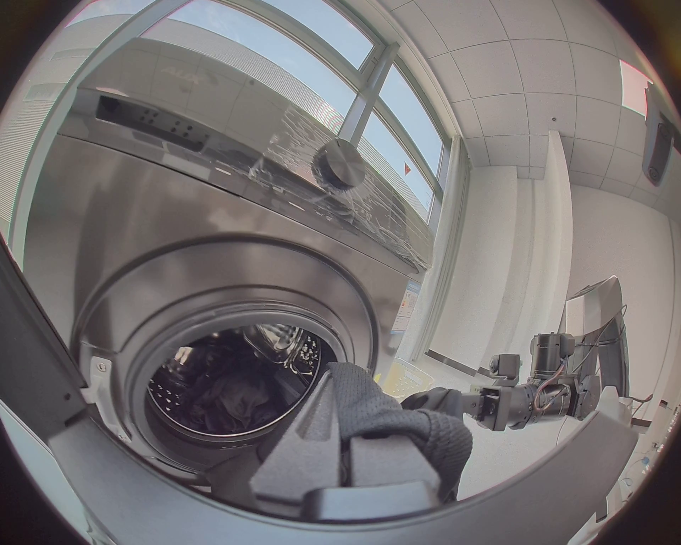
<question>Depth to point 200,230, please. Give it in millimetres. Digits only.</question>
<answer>128</answer>
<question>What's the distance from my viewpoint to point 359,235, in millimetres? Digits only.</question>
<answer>234</answer>
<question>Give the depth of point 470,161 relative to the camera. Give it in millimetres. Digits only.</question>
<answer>2056</answer>
